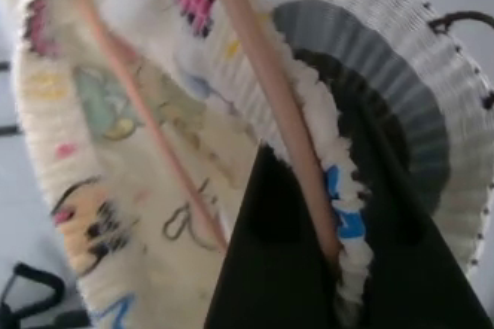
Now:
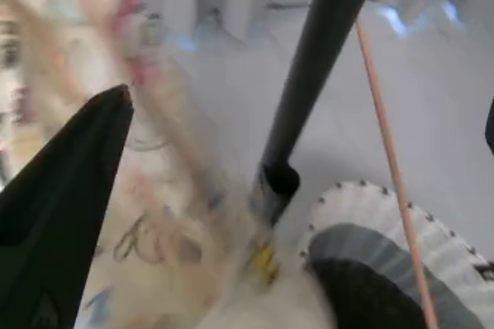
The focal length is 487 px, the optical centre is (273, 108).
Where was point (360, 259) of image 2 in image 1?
[327, 50]
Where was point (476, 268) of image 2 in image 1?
[430, 25]
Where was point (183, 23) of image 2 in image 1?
out of view
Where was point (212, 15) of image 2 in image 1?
out of view
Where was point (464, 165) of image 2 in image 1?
out of view
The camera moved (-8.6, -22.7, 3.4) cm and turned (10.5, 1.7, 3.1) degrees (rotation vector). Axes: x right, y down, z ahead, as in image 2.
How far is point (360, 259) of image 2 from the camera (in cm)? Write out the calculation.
Same point in image 1: (327, 50)
Lens distortion: small
Without the rotation = (327, 50) rotated by (-10.5, -1.7, -3.1) degrees = (311, 137)
Shift in y = 137 − 259 = -122 px
Pixels from centre = 137 − 108 = 29 px
Depth = (focal length × move down − pixels from centre × move ahead) ÷ shift = (487 × (-22.7) − 29 × 3.4) ÷ (-122) = (-11054.9 − 98.6) ÷ (-122) = -11153.5 ÷ (-122) = 91.4 cm
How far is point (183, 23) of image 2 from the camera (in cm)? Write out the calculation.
Same point in image 1: out of view, so can't triangulate
Depth ≈ 122.8 cm
